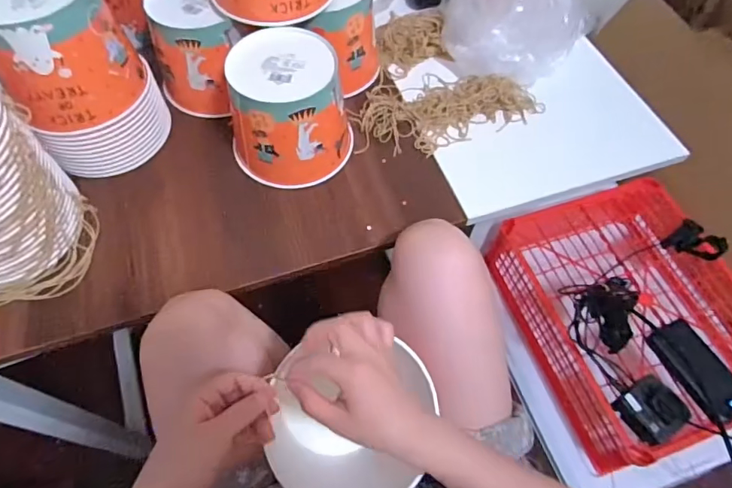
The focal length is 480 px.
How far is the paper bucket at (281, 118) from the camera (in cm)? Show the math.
Edges: (288, 26), (288, 189)
Physical span ~ 20.4 cm
Span in the image = 189 - 26 = 163 px
Depth = focal length * physical span / span in the image = 480 * 20.4 / 163 = 60.1 cm
